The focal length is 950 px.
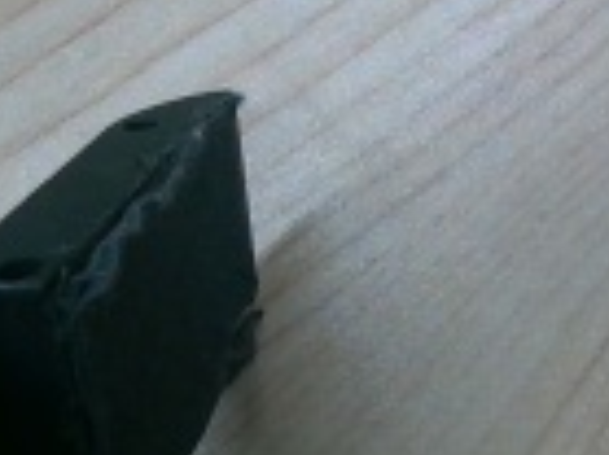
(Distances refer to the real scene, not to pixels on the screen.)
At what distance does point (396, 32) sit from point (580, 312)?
41 millimetres

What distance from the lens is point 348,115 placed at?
0.365 feet

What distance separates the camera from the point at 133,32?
4.76 inches

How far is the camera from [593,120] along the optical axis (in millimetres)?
105

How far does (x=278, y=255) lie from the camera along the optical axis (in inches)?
4.17

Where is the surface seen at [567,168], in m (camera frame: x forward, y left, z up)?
(0.103, -0.029, 0.007)

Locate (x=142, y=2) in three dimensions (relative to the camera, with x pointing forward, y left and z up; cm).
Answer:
(12.2, 1.9, 2.8)

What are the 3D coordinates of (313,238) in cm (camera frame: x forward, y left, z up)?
(10.6, -0.1, -0.1)

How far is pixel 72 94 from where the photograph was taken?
0.390ft

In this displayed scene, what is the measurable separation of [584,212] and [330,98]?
0.107 feet

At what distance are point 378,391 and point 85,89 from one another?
51 millimetres

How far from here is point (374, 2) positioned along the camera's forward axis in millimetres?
117

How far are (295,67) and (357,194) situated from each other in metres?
0.019

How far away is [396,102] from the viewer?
0.364ft

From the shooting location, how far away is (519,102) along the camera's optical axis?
0.355 feet

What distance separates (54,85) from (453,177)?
0.048 metres

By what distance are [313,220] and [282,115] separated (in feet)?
0.046

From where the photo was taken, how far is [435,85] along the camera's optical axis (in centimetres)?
11.1
